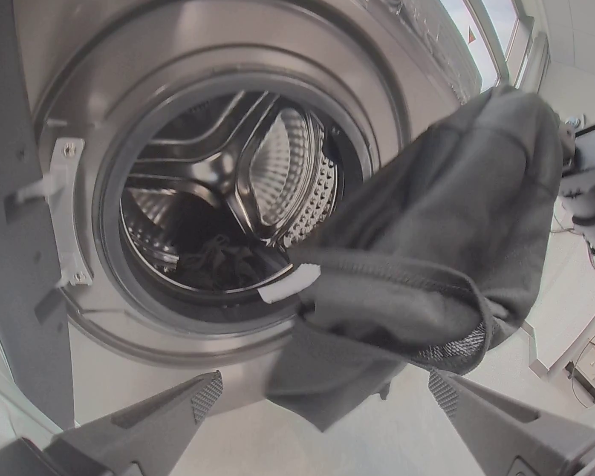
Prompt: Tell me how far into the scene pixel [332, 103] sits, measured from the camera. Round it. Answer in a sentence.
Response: The scene depth at pixel [332, 103] is 20 cm.

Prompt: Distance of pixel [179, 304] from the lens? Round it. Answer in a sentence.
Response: The distance between the lens and pixel [179, 304] is 27 cm.

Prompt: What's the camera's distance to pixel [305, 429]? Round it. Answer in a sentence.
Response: From the lens, pixel [305, 429] is about 43 cm away.

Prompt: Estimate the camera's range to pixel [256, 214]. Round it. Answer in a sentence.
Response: Pixel [256, 214] sits 57 cm from the camera.

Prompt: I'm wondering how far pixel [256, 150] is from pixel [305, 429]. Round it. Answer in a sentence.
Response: As the crow flies, pixel [305, 429] to pixel [256, 150] is 68 cm.

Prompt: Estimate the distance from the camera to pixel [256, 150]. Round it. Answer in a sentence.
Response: From where the picture was taken, pixel [256, 150] is about 48 cm away.

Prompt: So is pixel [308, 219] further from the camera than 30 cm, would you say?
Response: Yep

